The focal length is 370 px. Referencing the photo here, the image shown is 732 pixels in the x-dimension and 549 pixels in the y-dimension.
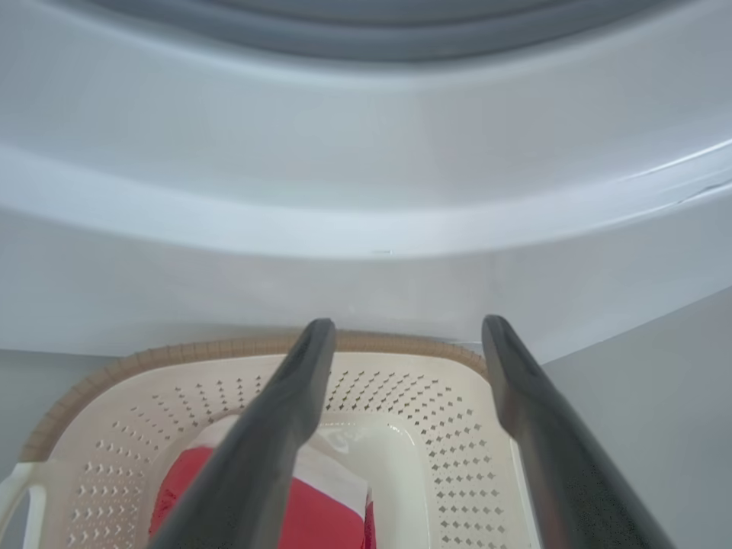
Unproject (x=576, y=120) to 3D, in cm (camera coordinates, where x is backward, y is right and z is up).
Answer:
(-13.8, 8.2, 6.1)

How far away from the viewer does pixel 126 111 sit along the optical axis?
0.143 metres

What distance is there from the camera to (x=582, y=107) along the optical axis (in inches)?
5.24

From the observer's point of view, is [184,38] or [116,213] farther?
[116,213]

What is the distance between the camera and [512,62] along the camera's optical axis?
123 millimetres

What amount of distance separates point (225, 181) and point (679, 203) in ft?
0.656

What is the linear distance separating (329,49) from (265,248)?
9.3 centimetres

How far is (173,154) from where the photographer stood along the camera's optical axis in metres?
0.158

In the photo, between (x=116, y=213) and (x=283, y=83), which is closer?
(x=283, y=83)

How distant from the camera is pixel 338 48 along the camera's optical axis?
12.1 centimetres

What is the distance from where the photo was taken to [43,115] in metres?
0.143

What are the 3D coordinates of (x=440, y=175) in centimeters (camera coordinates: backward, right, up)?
(-16.4, 3.4, 4.4)

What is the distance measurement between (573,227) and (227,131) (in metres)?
0.154

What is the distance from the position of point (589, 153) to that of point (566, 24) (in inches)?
2.27

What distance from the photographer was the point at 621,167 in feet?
0.486

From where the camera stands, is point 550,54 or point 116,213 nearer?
point 550,54

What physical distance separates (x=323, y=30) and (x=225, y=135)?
5.7 centimetres

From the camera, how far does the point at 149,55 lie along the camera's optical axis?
4.94 inches

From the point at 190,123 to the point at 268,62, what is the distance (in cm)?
4.1

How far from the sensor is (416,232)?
0.184 metres

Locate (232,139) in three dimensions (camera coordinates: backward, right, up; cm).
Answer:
(-15.2, -5.1, 5.2)
